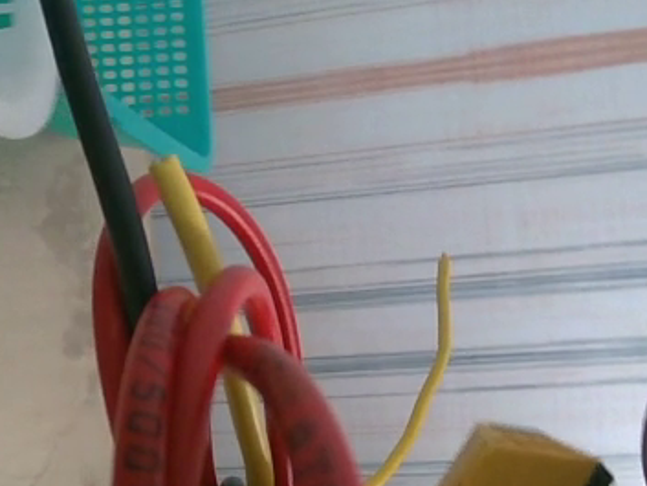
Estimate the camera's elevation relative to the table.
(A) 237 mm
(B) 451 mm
(A)
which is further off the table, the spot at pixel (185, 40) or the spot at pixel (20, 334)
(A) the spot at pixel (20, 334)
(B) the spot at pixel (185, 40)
(B)
